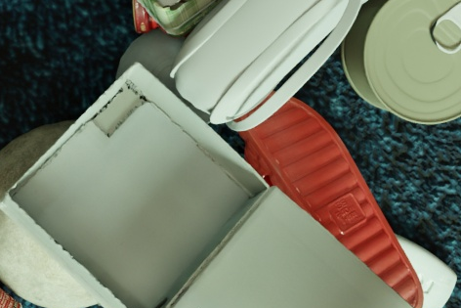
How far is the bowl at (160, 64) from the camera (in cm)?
82.5
